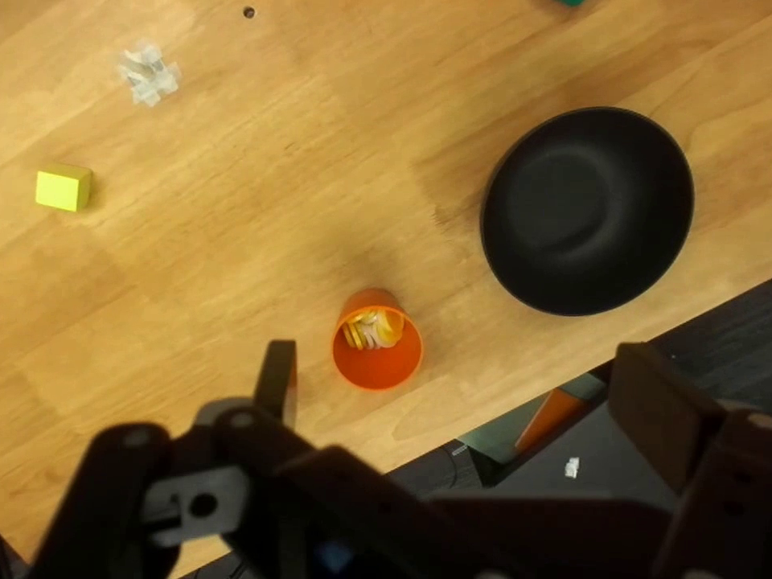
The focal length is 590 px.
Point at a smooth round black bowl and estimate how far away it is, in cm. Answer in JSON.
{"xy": [586, 211], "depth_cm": 54.1}
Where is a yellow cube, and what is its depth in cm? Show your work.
Pixel: (65, 179)
Endpoints: (59, 208), (66, 165)
Size in the image = sqrt((66 - 59)**2 + (208 - 165)**2) = 44 px
Actual size ~ 3.8 cm
Depth = focal length * actual size / size in the image = 590 * 3.8 / 44 = 51.0 cm
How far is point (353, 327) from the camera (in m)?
0.534
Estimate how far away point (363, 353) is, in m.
0.546
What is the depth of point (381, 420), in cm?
60.9
